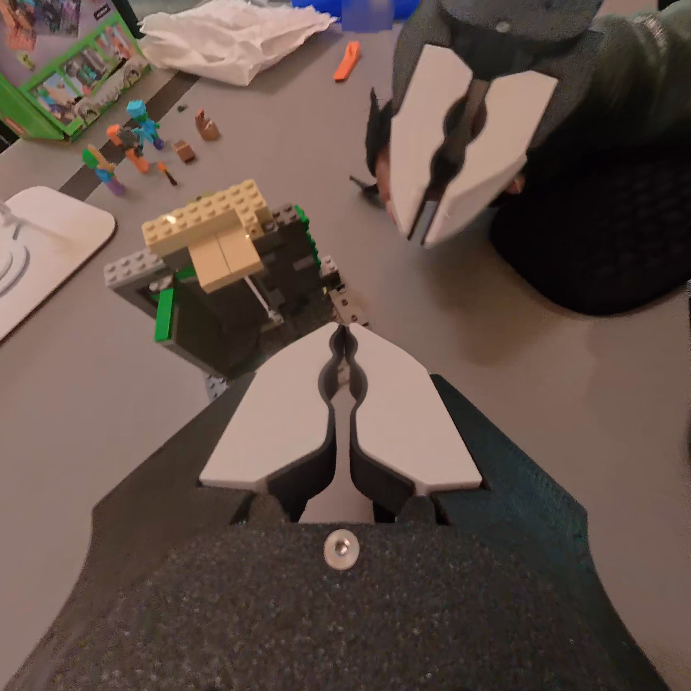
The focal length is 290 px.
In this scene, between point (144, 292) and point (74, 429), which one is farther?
point (74, 429)

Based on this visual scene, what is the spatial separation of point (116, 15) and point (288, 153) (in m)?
0.347

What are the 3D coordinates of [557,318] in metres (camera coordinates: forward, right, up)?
(0.211, 0.153, 0.019)

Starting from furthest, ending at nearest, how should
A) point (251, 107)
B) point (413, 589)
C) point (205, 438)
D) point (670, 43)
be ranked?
point (251, 107) → point (670, 43) → point (205, 438) → point (413, 589)

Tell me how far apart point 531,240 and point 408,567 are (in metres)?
0.248

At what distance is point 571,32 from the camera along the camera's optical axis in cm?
13.3

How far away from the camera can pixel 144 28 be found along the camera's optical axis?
0.452 metres

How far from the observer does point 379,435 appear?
7.4cm

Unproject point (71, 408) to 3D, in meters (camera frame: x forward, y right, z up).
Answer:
(0.224, -0.209, -0.048)

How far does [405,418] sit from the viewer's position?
7.9cm

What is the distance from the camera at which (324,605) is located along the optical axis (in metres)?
0.043

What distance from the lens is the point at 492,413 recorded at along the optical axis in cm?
18.9

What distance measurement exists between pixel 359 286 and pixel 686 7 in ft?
0.919

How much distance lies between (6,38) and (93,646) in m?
0.566

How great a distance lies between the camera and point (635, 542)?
153mm

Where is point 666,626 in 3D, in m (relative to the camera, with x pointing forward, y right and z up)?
(0.139, 0.154, -0.135)

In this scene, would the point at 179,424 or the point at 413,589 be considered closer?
the point at 413,589

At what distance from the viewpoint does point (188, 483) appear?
62 millimetres

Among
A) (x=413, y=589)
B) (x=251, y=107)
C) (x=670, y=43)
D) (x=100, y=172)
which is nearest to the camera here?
(x=413, y=589)

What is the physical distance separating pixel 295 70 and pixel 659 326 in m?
0.502

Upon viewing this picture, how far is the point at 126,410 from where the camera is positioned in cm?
21.8

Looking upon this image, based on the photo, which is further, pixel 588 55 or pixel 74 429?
pixel 74 429

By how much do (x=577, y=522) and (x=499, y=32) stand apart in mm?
246
